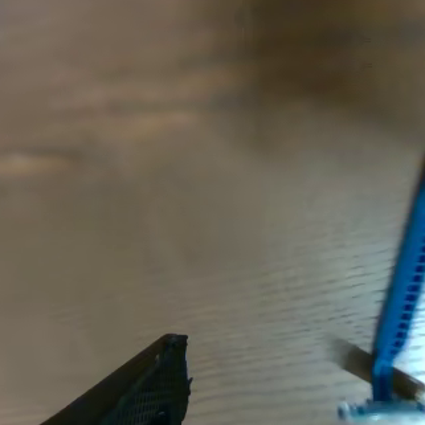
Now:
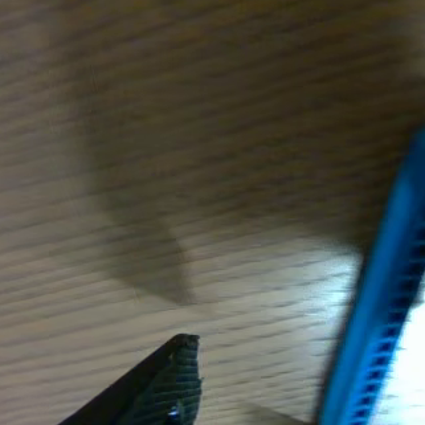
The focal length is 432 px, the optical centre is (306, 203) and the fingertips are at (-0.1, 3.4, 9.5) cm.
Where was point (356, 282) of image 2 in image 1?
[397, 256]
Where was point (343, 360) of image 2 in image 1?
[389, 308]
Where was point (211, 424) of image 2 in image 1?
[309, 349]
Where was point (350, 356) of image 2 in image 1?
[392, 306]
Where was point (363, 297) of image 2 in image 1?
[400, 268]
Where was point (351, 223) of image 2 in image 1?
[393, 220]
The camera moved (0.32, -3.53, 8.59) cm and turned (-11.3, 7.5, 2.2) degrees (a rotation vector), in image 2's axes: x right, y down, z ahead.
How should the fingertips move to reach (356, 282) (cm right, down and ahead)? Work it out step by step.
Same point in image 1: (397, 256)
Lens distortion: small
With the camera's turn undone = (397, 256) rotated by (11.3, -7.5, -2.2) degrees = (339, 168)
Disparity in y = 168 - 282 = -114 px
Pixels from centre = 168 - 203 = -35 px
Depth = (focal length * move down - pixels from centre * move ahead) / disparity = (432 * (-3.53) - (-35) * 8.59) / (-114) = (-1524.96 - (-300.65)) / (-114) = -1224.31 / (-114) = 10.7 cm
Right of the camera = (x - centre x) * depth / focal length = (356 - 306) * 10.7 / 432 = 1.2 cm
Down from the camera = (y - centre y) * depth / focal length = (282 - 203) * 10.7 / 432 = 2.0 cm
Offset = (right, down, depth) - fingertips = (1.2, 2.0, 10.7) - (-0.1, 3.4, 9.5) = (1.3, -1.4, 1.2) cm
Is that point where the fingertips would close? no
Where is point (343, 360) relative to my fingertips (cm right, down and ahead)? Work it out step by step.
Same point in image 1: (389, 308)
Lens distortion: small
With the camera's turn undone = (389, 308) rotated by (11.3, -7.5, -2.2) degrees = (332, 218)
Disparity in y = 218 - 360 = -142 px
Pixels from centre = 218 - 203 = 15 px
Depth = (focal length * move down - pixels from centre * move ahead) / disparity = (432 * (-3.53) - 15 * 8.59) / (-142) = (-1524.96 - 128.85) / (-142) = -1653.81 / (-142) = 11.6 cm
Right of the camera = (x - centre x) * depth / focal length = (343 - 306) * 11.6 / 432 = 1.0 cm
Down from the camera = (y - centre y) * depth / focal length = (360 - 203) * 11.6 / 432 = 4.2 cm
Offset = (right, down, depth) - fingertips = (1.0, 4.2, 11.6) - (-0.1, 3.4, 9.5) = (1.1, 0.8, 2.1) cm
Is that point where the fingertips would close? maybe
